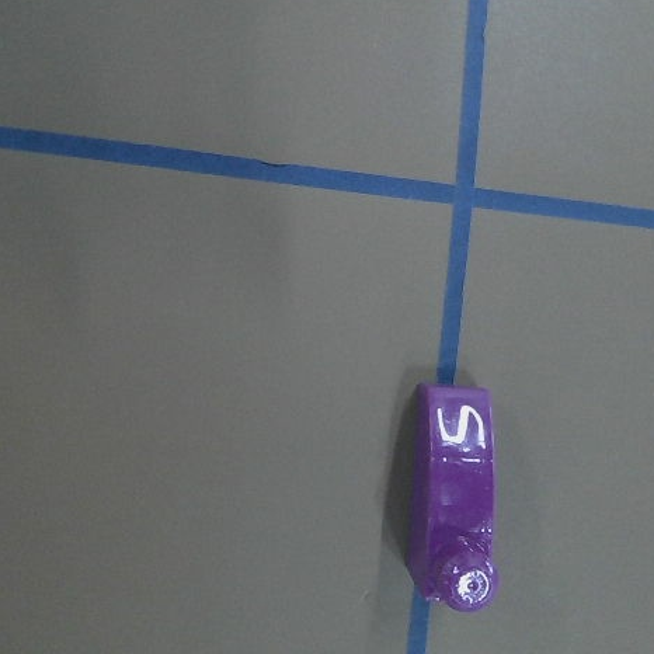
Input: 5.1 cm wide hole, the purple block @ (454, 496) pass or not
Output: yes
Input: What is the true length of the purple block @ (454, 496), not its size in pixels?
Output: around 9.7 cm
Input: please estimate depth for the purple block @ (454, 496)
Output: around 29.5 cm
